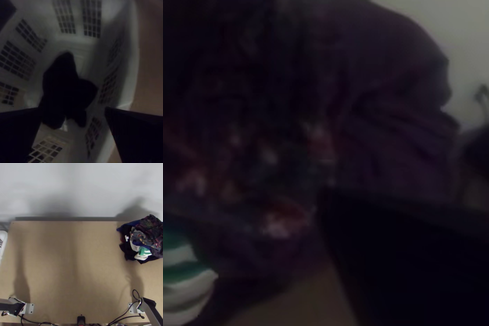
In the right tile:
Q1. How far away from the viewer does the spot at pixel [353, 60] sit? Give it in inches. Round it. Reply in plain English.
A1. The spot at pixel [353, 60] has a depth from the camera of 14 inches.

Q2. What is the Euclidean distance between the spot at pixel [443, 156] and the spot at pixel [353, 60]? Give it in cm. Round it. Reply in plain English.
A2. Between the spot at pixel [443, 156] and the spot at pixel [353, 60], the distance is 10 centimetres.

